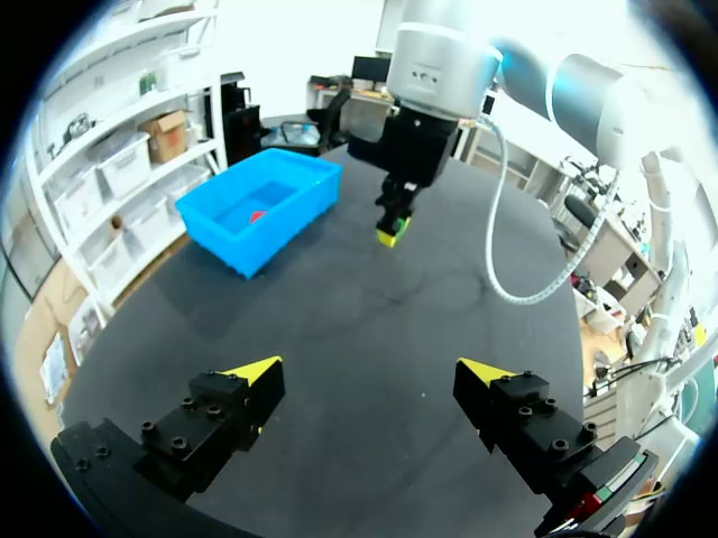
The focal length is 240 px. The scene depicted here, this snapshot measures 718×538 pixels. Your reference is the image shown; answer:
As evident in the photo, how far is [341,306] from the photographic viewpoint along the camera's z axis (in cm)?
27.2

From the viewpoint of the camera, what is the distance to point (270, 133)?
5.137ft

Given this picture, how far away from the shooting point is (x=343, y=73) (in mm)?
2145

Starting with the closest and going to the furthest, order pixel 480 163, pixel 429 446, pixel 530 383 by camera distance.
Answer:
pixel 530 383 < pixel 429 446 < pixel 480 163

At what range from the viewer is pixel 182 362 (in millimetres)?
183

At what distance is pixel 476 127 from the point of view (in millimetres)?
1908

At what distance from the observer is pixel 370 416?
19.4cm

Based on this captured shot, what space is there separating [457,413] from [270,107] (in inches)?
99.49

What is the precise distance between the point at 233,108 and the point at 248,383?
6.096 feet

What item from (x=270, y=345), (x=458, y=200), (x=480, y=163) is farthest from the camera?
(x=480, y=163)

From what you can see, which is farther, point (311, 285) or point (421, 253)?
point (421, 253)

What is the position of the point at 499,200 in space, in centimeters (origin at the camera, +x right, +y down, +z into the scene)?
(36.8, -20.9, 57.2)

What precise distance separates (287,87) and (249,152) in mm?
995

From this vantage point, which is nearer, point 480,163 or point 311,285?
point 311,285

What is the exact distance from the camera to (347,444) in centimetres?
17.2

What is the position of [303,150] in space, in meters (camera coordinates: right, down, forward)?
(-0.344, -0.648, 1.088)

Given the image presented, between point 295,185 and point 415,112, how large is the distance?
0.31 m

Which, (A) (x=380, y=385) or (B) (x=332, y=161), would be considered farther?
(B) (x=332, y=161)

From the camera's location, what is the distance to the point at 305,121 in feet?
4.58

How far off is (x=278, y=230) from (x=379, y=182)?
0.949 feet

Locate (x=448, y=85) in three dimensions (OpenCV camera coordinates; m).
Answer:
(0.059, -0.141, 0.128)

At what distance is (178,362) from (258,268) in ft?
0.53

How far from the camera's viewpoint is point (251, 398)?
71mm
